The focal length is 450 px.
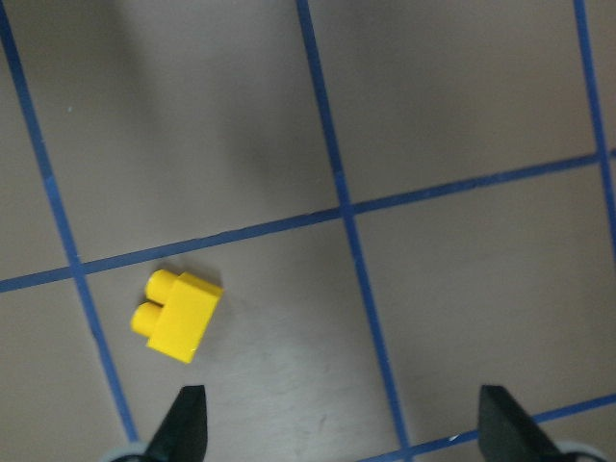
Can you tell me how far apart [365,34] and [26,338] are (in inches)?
15.27

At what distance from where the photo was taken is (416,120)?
377 millimetres

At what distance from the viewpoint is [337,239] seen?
0.389 metres

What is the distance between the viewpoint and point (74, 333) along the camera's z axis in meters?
0.389

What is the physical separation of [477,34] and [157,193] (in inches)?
11.74

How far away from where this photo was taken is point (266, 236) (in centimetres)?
38.6

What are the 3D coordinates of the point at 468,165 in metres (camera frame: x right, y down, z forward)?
(0.135, -0.056, 0.386)

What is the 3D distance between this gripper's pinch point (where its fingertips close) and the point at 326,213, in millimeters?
236

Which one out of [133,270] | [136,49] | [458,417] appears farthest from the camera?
[458,417]

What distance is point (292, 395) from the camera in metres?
0.409

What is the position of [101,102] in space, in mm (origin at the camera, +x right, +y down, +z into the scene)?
(-170, -103, 360)

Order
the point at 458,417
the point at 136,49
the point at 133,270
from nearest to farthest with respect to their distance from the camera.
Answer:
the point at 136,49 → the point at 133,270 → the point at 458,417

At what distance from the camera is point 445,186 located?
0.387m

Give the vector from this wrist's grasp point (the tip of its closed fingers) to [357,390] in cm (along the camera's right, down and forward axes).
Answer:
(3.0, 8.9, 25.1)

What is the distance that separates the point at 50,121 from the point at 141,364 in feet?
0.720

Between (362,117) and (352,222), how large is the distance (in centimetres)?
8.9

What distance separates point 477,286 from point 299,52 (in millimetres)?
256

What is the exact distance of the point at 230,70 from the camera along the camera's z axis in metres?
0.361

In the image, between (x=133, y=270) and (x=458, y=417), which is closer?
(x=133, y=270)

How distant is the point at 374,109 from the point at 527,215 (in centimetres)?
16.6

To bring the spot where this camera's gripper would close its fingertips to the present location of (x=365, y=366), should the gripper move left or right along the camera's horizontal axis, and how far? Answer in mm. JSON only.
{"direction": "right", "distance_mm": 37}

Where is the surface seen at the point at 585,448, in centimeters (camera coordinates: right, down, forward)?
(26.6, 21.2, 43.1)

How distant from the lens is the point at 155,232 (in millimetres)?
380

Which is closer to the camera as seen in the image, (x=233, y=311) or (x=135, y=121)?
(x=135, y=121)

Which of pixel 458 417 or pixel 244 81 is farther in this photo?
pixel 458 417

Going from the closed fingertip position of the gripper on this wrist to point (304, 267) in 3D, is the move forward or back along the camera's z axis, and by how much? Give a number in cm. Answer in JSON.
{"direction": "forward", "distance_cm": 23.1}

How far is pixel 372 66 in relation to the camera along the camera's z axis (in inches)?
14.46
